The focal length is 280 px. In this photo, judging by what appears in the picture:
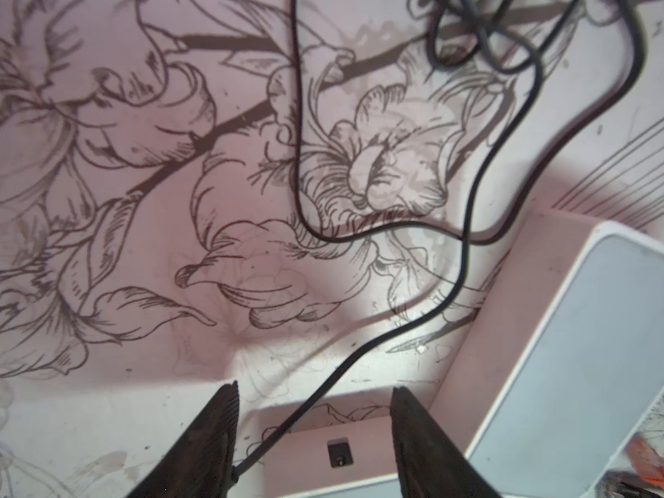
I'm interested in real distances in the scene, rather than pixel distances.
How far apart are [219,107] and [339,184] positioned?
4.0 cm

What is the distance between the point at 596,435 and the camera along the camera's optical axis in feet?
0.377

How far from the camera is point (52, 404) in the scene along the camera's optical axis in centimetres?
9.2

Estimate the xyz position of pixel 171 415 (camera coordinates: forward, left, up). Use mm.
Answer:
(102, 61, -58)

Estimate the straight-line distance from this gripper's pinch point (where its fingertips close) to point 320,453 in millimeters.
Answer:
29

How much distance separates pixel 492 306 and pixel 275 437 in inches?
3.83

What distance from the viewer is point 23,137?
6.9 centimetres

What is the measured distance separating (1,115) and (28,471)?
11.7 cm

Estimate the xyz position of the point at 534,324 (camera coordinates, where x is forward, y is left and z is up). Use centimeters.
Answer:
(9.5, -6.4, -2.2)

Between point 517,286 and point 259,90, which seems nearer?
point 259,90

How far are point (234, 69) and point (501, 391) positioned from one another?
126mm

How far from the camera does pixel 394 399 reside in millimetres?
95

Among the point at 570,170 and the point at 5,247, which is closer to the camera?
the point at 5,247

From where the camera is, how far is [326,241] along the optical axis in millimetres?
93

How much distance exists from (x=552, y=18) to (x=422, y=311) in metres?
0.095

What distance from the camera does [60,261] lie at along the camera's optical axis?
79 millimetres

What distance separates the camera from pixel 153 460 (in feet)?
0.350

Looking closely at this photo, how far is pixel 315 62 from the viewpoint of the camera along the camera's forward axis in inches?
3.06

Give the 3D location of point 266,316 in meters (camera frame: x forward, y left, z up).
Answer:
(0.098, 0.024, -0.022)

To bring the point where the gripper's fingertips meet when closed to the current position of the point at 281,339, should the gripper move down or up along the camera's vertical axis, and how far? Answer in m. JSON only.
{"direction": "up", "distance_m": 0.018}

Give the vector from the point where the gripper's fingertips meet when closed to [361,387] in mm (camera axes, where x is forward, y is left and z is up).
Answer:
(21, -19, -3)

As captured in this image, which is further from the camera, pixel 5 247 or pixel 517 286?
pixel 517 286

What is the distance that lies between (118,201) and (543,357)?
0.141 meters

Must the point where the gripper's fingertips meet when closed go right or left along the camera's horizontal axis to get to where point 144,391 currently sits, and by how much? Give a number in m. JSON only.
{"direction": "left", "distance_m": 0.060}

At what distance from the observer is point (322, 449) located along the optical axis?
0.111 meters
